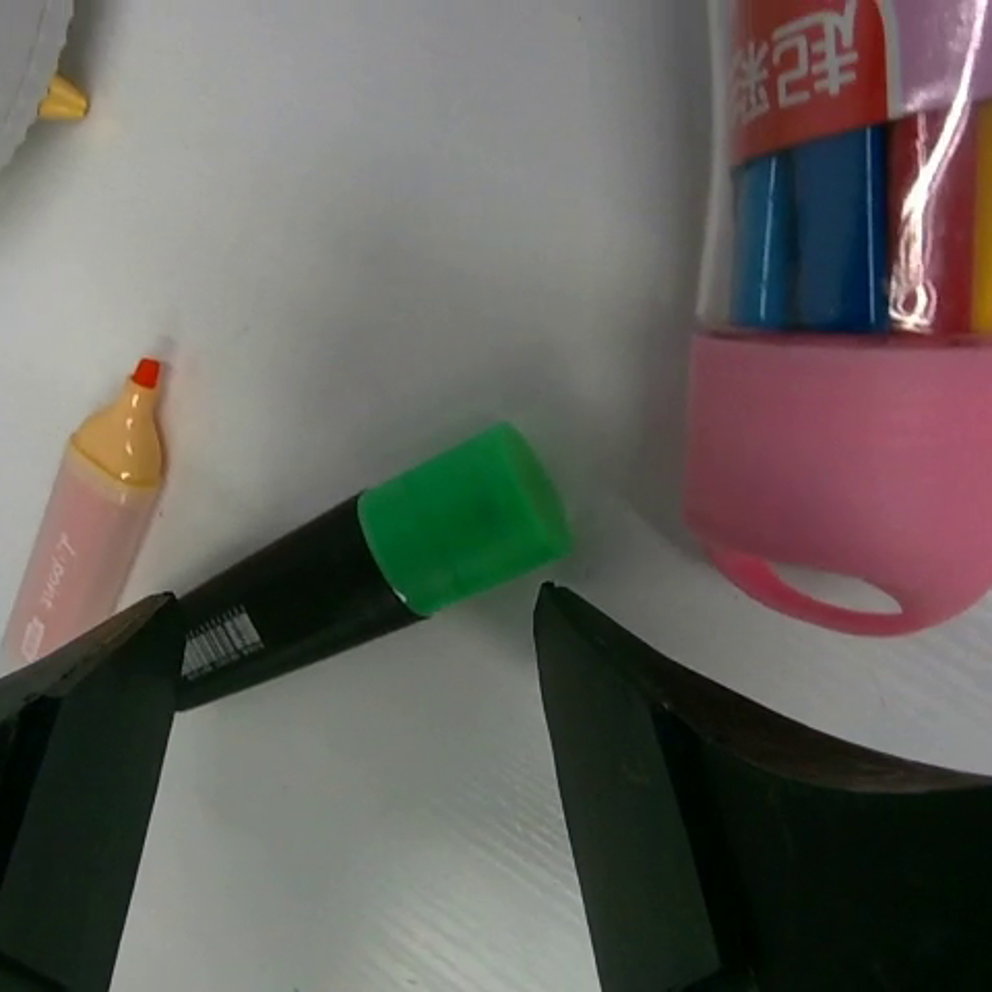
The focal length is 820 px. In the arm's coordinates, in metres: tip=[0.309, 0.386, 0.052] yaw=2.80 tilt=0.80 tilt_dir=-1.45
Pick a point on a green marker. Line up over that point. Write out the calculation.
Green marker: at (468, 521)
Going straight down, the gripper lands at: (367, 601)
Error right in the image ~ 0.020 m
Error up in the image ~ 0.017 m
Image right, in the arm's axes = (cos(yaw), sin(yaw)) = (cos(2.80), sin(2.80)) = (-0.942, 0.335)
Image up, in the arm's axes = (-sin(yaw), cos(yaw)) = (-0.335, -0.942)
Move = error right * image right + error up * image up = 0.020 * (-0.942, 0.335) + 0.017 * (-0.335, -0.942) = (-0.025, -0.009) m
Goal = tip + move = (0.309, 0.386) + (-0.025, -0.009) = (0.284, 0.377) m
Distance to move = sqrt((-0.025)**2 + (-0.009)**2) = 0.027 m
Lined up before the move (within 0.02 m)? 0.027 >= 0.02, so no
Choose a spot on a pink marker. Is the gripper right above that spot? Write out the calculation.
Pink marker: at (114, 470)
Going straight down, the gripper lands at: (367, 601)
Error right in the image ~ -0.061 m
Error up in the image ~ 0.023 m
Image right, in the arm's axes = (cos(yaw), sin(yaw)) = (cos(2.80), sin(2.80)) = (-0.942, 0.335)
Image up, in the arm's axes = (-sin(yaw), cos(yaw)) = (-0.335, -0.942)
Move = error right * image right + error up * image up = -0.061 * (-0.942, 0.335) + 0.023 * (-0.335, -0.942) = (0.050, -0.042) m
Goal = tip + move = (0.309, 0.386) + (0.050, -0.042) = (0.359, 0.344) m
Distance to move = sqrt(0.050**2 + (-0.042)**2) = 0.065 m
Lined up (within 0.02 m)? 0.065 >= 0.02, so no
